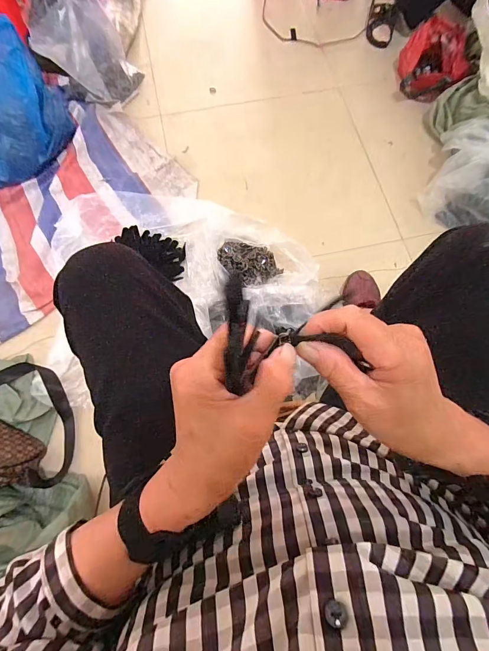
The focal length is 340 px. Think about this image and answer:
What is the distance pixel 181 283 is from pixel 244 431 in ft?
2.306

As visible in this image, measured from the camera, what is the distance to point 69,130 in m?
1.013

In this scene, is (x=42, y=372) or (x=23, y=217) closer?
(x=42, y=372)

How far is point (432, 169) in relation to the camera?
106.0cm

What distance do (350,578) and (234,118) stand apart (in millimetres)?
1247

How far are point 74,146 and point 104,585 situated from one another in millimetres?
1107

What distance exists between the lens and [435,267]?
445mm

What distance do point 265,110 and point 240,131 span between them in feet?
0.409

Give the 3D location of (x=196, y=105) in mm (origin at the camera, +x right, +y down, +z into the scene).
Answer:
(-160, -733, 1117)

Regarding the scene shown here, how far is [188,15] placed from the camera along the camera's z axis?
1297 millimetres

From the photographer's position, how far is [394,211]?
39.64 inches

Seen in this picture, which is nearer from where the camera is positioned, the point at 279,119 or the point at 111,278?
the point at 111,278

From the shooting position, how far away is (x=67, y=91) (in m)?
1.103

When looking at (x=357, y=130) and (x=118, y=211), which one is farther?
(x=357, y=130)

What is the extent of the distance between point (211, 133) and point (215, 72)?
0.911 ft

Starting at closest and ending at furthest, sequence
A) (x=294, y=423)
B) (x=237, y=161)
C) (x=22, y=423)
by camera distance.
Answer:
(x=294, y=423)
(x=22, y=423)
(x=237, y=161)

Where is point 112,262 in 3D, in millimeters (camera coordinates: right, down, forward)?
(-161, -77, 408)

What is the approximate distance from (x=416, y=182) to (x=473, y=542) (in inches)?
42.00

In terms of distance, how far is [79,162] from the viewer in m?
0.989

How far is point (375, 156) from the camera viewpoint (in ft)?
3.562

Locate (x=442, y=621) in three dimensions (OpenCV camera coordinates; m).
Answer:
(0.101, 0.152, 0.172)

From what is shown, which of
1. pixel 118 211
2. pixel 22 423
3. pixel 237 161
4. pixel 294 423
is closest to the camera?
pixel 294 423

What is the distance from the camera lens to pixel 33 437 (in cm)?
76.8
